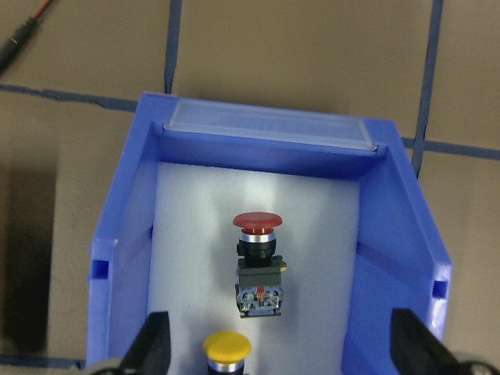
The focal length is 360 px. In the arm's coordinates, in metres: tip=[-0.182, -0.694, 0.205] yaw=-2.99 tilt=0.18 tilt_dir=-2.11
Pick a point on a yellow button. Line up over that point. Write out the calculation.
Yellow button: at (226, 348)
Spot straight below the gripper: (248, 264)
Error right in the image ≈ -0.018 m
Error up in the image ≈ -0.068 m
Image right, in the arm's axes = (cos(yaw), sin(yaw)) = (cos(-2.99), sin(-2.99)) = (-0.989, -0.151)
Image up, in the arm's axes = (-sin(yaw), cos(yaw)) = (0.151, -0.989)
Move = error right · image right + error up · image up = -0.018 · (-0.989, -0.151) + (-0.068) · (0.151, -0.989) = (0.008, 0.070) m
Target = tip + move = (-0.182, -0.694) + (0.008, 0.070) = (-0.174, -0.624) m
Distance to move = √(0.008² + 0.070²) = 0.070 m
Lined up to begin with (within 0.02 m)? 0.070 ≥ 0.02, so no
